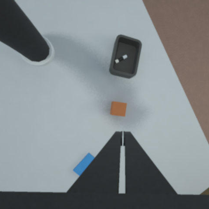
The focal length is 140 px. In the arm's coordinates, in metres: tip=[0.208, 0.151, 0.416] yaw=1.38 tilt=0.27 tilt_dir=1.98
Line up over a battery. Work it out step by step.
Battery: at (120, 58)
Spot straight below the gripper: (101, 114)
Error right in the picture ≈ 0.058 m
Error up in the picture ≈ 0.185 m
Picture right, in the arm's axes = (cos(yaw), sin(yaw)) = (cos(1.38), sin(1.38)) = (0.190, 0.982)
Picture up, in the arm's axes = (-sin(yaw), cos(yaw)) = (-0.982, 0.190)
Move = error right × picture right + error up × picture up = 0.058 × (0.190, 0.982) + 0.185 × (-0.982, 0.190) = (-0.171, 0.092) m
Target = tip + move = (0.208, 0.151) + (-0.171, 0.092) = (0.037, 0.243) m
Distance to move = √((-0.171)² + 0.092²) = 0.194 m
Lined up already (within 0.02 m)? 0.194 ≥ 0.02, so no
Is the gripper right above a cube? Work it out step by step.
Cube: at (118, 108)
Spot straight below the gripper: (101, 114)
Error right in the picture ≈ 0.046 m
Error up in the picture ≈ 0.021 m
Picture right, in the arm's axes = (cos(yaw), sin(yaw)) = (cos(1.38), sin(1.38)) = (0.190, 0.982)
Picture up, in the arm's axes = (-sin(yaw), cos(yaw)) = (-0.982, 0.190)
Move = error right × picture right + error up × picture up = 0.046 × (0.190, 0.982) + 0.021 × (-0.982, 0.190) = (-0.012, 0.049) m
Target = tip + move = (0.208, 0.151) + (-0.012, 0.049) = (0.196, 0.200) m
Distance to move = √((-0.012)² + 0.049²) = 0.050 m
Lined up (within 0.02 m)? 0.050 ≥ 0.02, so no
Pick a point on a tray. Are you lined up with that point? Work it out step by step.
Tray: at (128, 62)
Spot straight below the gripper: (101, 114)
Error right in the picture ≈ 0.088 m
Error up in the picture ≈ 0.178 m
Picture right, in the arm's axes = (cos(yaw), sin(yaw)) = (cos(1.38), sin(1.38)) = (0.190, 0.982)
Picture up, in the arm's axes = (-sin(yaw), cos(yaw)) = (-0.982, 0.190)
Move = error right × picture right + error up × picture up = 0.088 × (0.190, 0.982) + 0.178 × (-0.982, 0.190) = (-0.158, 0.120) m
Target = tip + move = (0.208, 0.151) + (-0.158, 0.120) = (0.050, 0.271) m
Distance to move = √((-0.158)² + 0.120²) = 0.198 m
Lined up (within 0.02 m)? 0.198 ≥ 0.02, so no
